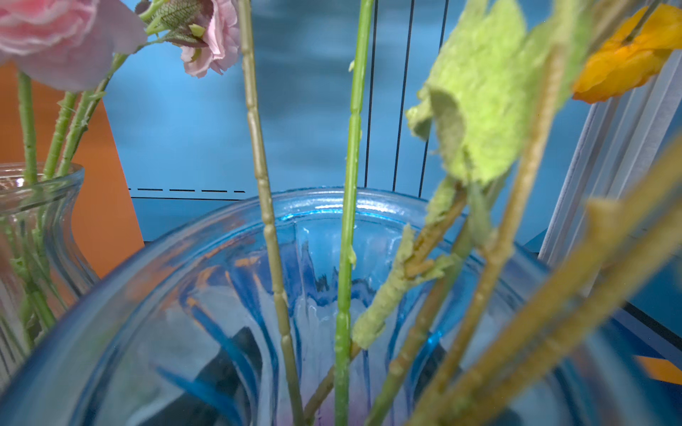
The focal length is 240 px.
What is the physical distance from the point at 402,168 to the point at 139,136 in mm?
348

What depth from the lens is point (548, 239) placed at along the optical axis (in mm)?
329

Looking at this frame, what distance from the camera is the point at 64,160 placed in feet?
0.50

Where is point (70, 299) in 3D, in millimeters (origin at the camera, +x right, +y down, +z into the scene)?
(-182, 60, 165)

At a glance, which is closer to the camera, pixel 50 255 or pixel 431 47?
pixel 50 255

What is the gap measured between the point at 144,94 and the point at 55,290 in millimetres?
233

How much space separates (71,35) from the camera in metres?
0.09

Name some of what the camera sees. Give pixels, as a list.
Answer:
- stems [348, 184]

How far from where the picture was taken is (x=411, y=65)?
27.6cm

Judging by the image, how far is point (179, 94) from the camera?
29.4 centimetres

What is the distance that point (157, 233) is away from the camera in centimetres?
36.1

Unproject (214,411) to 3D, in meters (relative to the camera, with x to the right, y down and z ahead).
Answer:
(-0.034, 0.054, 0.067)

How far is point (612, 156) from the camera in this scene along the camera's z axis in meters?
0.27

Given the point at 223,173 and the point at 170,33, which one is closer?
the point at 170,33

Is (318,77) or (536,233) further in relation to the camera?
(536,233)

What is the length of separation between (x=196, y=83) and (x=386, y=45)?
0.23m

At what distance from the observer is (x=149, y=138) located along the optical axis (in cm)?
31.5

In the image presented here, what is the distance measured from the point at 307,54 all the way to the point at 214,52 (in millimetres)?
132
